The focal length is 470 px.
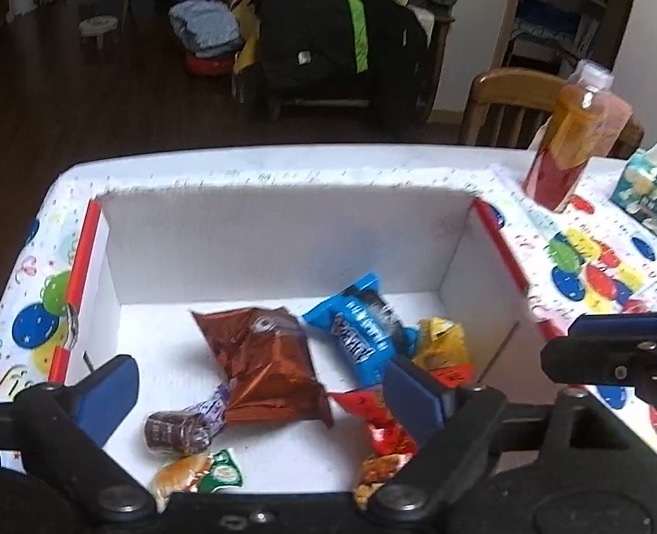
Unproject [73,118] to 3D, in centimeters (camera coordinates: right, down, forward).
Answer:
(-119.1, -70.9, 192.6)

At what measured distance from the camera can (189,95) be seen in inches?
86.01

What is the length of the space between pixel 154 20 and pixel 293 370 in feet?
11.529

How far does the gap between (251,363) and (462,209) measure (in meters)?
0.198

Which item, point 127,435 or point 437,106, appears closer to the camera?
point 127,435

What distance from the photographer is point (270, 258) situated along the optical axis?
1.170 feet

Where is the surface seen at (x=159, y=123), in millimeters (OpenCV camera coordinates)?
(-749, -651, 1968)

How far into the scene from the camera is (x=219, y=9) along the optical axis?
2.253 m

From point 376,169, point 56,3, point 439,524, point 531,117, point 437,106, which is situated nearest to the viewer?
point 439,524

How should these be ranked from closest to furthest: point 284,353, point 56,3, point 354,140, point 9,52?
point 284,353 < point 354,140 < point 9,52 < point 56,3

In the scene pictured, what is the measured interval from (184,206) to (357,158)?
0.300m

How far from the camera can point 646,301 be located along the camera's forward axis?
414 mm

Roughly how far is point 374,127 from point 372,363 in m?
1.901

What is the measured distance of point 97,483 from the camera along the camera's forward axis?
0.193ft

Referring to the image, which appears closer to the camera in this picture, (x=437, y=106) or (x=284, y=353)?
(x=284, y=353)

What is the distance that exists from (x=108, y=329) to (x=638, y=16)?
1.476m

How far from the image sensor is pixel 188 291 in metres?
0.361

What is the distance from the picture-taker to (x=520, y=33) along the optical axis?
3.070m

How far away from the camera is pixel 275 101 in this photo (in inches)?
78.38

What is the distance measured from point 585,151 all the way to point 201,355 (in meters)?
0.475

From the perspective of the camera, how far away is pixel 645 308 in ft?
1.348

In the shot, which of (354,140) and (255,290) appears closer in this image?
(255,290)

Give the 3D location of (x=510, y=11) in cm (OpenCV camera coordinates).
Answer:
(95.1, -124.2, 198.3)
